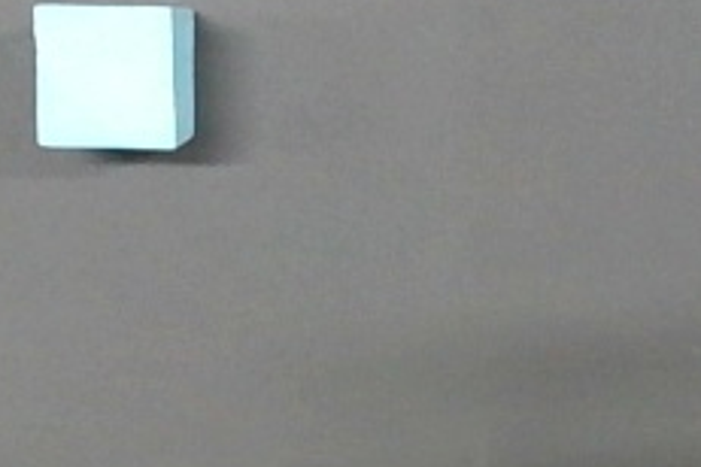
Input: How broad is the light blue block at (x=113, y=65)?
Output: roughly 64mm
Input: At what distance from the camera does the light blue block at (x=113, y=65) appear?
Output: Its depth is about 487mm.
